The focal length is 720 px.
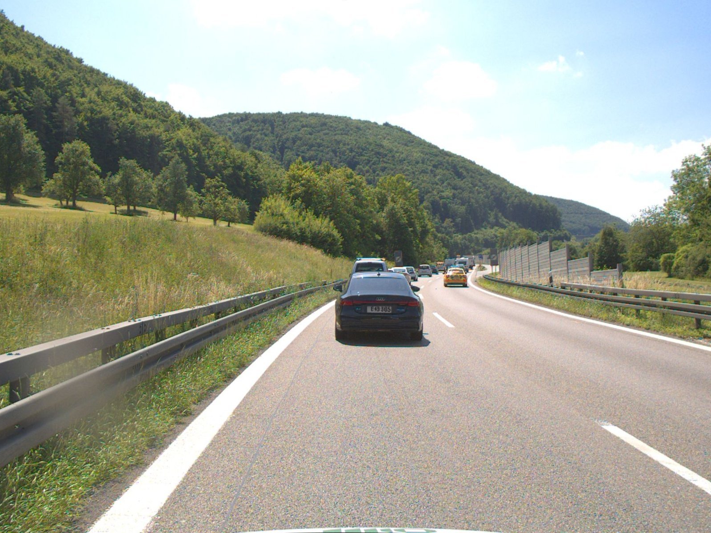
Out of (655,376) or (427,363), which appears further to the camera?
(427,363)

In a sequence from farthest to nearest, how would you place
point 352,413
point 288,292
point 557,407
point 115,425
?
point 288,292 > point 557,407 > point 352,413 > point 115,425

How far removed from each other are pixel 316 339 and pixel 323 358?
3.36 metres

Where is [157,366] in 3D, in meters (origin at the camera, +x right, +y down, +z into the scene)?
(-2.01, 0.97, 7.27)

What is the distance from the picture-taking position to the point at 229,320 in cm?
1199

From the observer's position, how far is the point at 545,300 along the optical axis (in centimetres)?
3074

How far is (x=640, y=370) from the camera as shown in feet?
36.7

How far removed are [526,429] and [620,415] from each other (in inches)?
55.1

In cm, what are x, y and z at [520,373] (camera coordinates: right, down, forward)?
(243, 151, 1066)

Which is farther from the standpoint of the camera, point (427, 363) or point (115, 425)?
point (427, 363)

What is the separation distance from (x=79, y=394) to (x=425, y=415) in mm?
3673

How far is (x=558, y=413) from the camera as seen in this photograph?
7.80 meters

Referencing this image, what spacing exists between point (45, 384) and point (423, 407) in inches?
156

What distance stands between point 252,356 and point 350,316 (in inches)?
114

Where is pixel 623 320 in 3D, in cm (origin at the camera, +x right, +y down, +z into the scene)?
(772, 147, 2086)

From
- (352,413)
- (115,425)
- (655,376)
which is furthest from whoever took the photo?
(655,376)

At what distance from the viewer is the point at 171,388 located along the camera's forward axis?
684 cm

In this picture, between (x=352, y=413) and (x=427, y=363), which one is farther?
(x=427, y=363)

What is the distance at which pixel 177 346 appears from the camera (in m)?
8.29

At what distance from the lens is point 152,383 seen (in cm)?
719

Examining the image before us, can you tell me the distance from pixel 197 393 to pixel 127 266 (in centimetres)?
1477

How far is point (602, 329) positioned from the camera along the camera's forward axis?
1843cm

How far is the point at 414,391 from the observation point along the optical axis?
9010 millimetres
